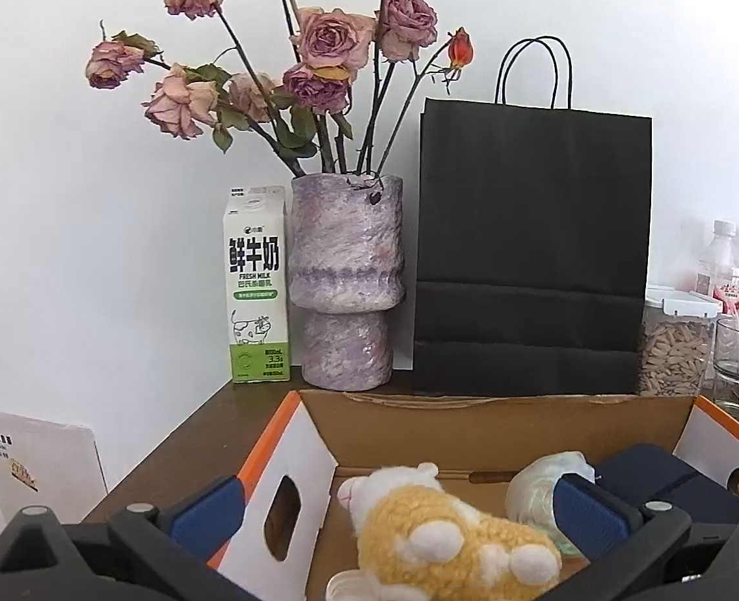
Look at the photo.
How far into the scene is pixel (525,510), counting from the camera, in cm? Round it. 25 cm
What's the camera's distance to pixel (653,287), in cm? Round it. 57 cm
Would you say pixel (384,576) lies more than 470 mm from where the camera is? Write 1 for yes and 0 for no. 0
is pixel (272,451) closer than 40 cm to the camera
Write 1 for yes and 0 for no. 1
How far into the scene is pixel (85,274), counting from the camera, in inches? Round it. 28 in
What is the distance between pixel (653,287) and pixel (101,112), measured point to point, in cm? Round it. 86 cm
